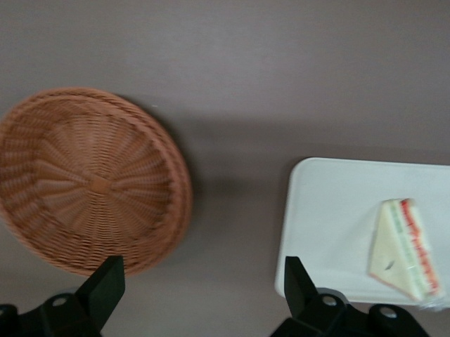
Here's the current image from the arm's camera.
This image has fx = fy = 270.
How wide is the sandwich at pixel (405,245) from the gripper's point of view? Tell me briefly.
My estimate is 4 inches.
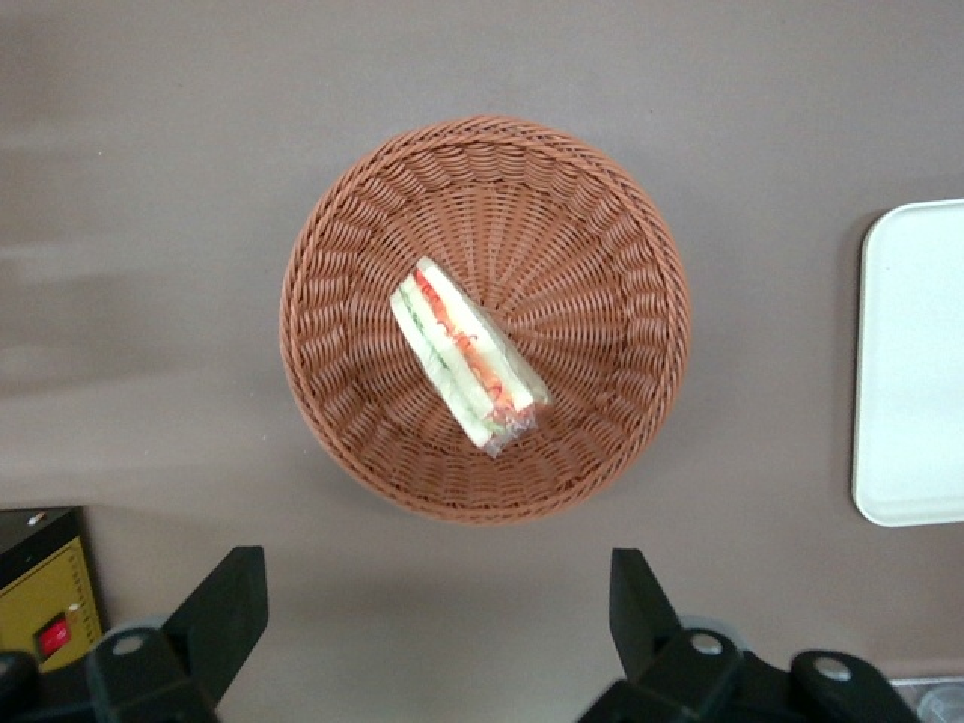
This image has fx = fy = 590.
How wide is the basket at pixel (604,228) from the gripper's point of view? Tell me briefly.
My estimate is 11 inches.
